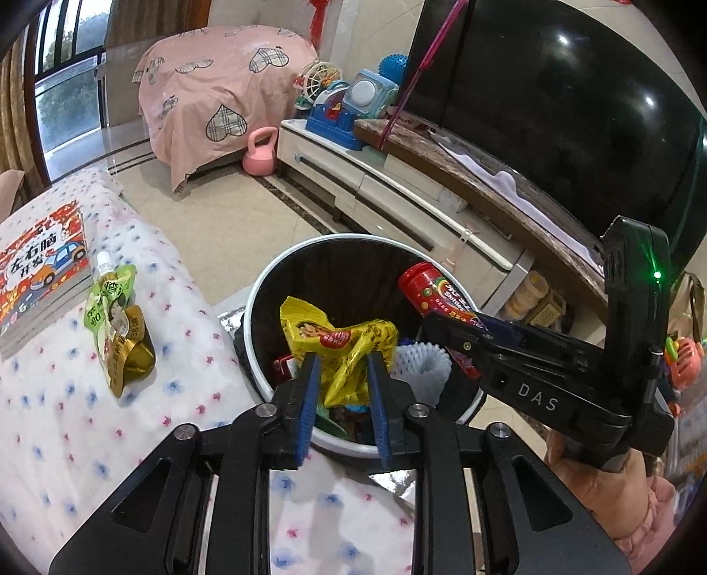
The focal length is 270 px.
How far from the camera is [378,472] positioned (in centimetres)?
16.0

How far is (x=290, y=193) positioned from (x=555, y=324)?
1.26 metres

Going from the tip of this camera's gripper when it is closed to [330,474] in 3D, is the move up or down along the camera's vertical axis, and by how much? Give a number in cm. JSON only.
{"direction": "down", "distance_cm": 8.7}

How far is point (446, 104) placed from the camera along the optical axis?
0.77 metres

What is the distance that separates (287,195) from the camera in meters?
1.23

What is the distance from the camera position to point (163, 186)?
113.6cm

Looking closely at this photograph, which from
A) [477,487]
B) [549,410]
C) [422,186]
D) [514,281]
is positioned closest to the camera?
[477,487]

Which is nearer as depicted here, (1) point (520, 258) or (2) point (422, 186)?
(1) point (520, 258)

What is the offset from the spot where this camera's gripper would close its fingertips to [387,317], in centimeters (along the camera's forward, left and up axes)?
(17.8, -5.5, 0.4)

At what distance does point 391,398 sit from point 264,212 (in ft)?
3.74

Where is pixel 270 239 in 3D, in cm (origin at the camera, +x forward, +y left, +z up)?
(100.8, 26.7, 19.4)

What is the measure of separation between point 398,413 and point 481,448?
0.03 meters

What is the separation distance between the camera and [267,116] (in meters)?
1.12

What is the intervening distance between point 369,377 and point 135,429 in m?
0.18

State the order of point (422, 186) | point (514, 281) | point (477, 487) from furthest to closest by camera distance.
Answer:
point (422, 186) > point (514, 281) > point (477, 487)

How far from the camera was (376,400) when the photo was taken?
8.6 cm

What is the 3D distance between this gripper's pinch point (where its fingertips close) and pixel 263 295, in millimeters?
106

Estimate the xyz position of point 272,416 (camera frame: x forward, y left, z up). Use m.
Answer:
(0.075, 0.021, -0.038)

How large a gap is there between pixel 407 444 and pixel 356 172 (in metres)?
0.98

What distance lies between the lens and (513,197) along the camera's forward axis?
25.47 inches

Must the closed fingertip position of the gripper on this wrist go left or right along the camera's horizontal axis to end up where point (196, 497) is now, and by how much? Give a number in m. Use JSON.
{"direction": "left", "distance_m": 0.037}

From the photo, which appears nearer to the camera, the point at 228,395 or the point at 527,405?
the point at 527,405

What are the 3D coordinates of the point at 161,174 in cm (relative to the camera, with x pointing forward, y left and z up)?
(120.5, 101.9, 65.7)

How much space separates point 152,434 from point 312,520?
124mm

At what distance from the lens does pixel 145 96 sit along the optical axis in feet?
3.32

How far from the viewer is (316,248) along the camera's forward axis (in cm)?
25.3

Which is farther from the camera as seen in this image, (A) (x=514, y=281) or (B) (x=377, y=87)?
(B) (x=377, y=87)
